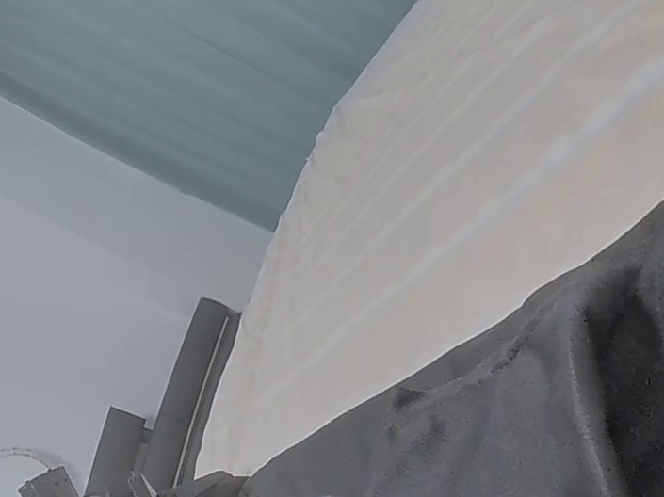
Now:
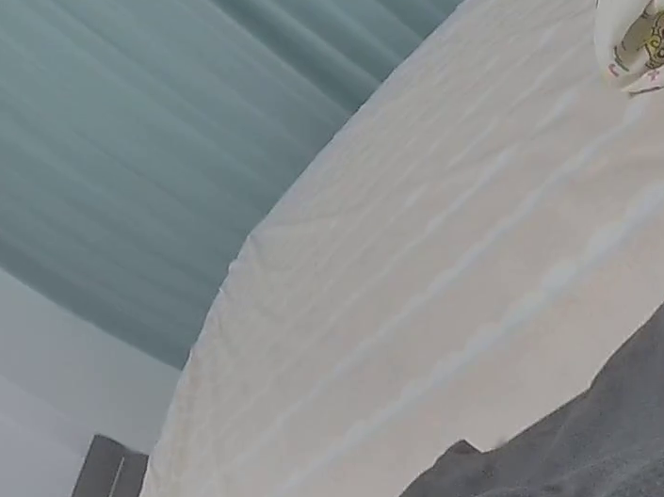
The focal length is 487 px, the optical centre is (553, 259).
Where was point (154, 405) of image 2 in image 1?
[251, 268]
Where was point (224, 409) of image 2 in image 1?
[301, 271]
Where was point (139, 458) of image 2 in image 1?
[236, 317]
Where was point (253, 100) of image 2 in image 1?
out of view
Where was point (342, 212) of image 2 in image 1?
[408, 84]
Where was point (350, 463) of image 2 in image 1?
[379, 319]
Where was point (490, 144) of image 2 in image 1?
[530, 16]
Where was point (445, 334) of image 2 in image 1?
[462, 204]
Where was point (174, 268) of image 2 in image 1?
[271, 142]
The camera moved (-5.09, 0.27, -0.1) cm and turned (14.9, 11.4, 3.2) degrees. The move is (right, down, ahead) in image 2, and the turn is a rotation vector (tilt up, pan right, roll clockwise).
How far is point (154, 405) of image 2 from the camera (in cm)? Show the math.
In image 1: (251, 268)
Lens distortion: too large to triangulate
Estimated depth ~ 184.8 cm
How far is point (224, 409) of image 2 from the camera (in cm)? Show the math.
In image 1: (301, 271)
Lens distortion: too large to triangulate
Estimated depth ~ 54.5 cm
